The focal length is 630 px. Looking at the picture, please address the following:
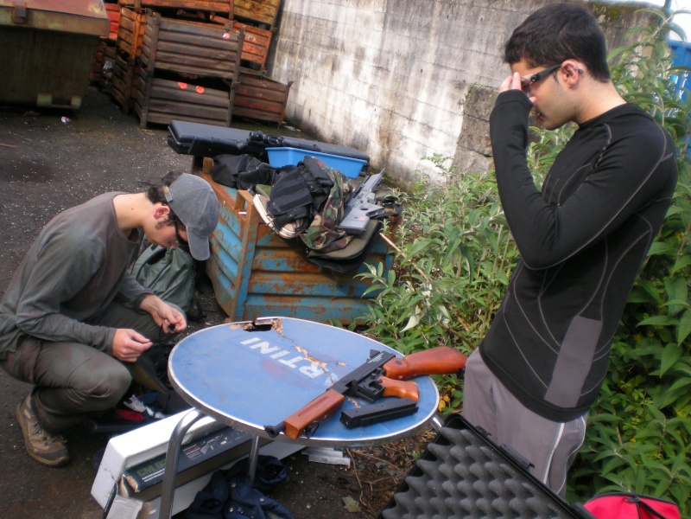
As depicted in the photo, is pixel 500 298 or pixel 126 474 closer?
pixel 126 474

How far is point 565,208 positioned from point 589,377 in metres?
0.48

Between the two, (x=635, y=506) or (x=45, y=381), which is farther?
(x=45, y=381)

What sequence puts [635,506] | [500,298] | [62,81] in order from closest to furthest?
[635,506] < [500,298] < [62,81]

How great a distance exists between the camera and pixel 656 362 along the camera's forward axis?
8.71 ft

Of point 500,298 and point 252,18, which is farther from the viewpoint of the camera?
point 252,18

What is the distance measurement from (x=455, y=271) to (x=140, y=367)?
5.99 feet

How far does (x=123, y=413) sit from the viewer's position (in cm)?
278

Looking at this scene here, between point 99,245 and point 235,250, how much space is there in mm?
1384

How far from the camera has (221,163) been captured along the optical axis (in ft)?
14.1

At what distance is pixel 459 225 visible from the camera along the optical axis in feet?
11.1

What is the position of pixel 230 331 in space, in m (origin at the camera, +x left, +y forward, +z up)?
(0.44, 2.38, -0.27)

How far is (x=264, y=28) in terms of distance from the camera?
10680 millimetres

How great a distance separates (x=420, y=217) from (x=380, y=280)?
19.2 inches

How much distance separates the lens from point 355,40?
8.52 m

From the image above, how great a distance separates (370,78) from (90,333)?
6.40 metres

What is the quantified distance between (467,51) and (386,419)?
544 cm

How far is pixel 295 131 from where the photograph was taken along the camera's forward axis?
32.4 ft

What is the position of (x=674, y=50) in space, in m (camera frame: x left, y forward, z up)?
(-1.94, 3.70, 1.23)

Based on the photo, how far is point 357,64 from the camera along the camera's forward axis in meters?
8.48

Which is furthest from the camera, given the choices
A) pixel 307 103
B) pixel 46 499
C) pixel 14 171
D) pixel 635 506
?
pixel 307 103

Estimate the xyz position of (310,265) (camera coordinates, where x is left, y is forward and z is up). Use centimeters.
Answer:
(22, 394, -4)

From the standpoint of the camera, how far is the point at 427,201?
421 centimetres
